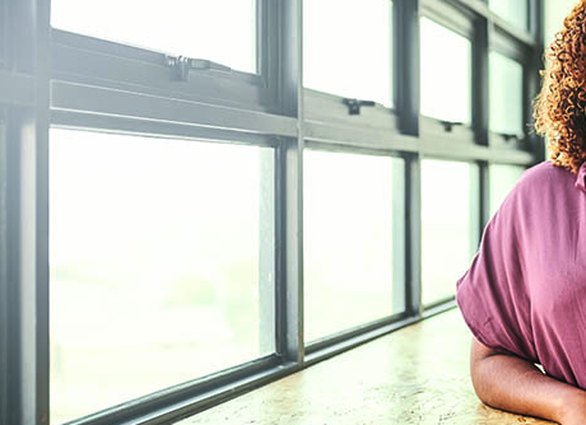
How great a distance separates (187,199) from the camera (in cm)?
169

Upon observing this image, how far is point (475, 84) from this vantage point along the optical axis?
9.99 ft

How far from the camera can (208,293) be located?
1.75 m

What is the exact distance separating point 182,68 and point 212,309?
0.49 meters

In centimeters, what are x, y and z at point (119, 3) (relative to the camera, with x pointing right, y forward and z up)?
(-28, 146, 34)

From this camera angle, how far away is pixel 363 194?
2374 mm

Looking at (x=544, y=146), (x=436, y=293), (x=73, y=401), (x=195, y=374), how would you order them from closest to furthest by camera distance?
1. (x=73, y=401)
2. (x=195, y=374)
3. (x=436, y=293)
4. (x=544, y=146)

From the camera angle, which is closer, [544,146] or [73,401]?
[73,401]

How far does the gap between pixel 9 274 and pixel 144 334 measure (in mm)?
386

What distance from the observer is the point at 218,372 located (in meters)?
1.72

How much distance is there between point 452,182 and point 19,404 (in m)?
2.06

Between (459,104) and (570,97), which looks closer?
(570,97)

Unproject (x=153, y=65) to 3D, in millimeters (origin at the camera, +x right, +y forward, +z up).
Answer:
(-228, 1493, 245)

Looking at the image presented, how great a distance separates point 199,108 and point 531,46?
2.39 m

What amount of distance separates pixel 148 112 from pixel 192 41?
0.97 ft

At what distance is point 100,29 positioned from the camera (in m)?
1.41

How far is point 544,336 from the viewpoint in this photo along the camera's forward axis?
56.8 inches

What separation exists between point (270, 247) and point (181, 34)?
0.51m

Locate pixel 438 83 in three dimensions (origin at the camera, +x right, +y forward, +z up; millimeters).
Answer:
(476, 2819, 423)

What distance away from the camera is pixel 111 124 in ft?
4.61

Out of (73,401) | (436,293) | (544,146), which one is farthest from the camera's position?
(544,146)

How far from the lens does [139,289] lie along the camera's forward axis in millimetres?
1579
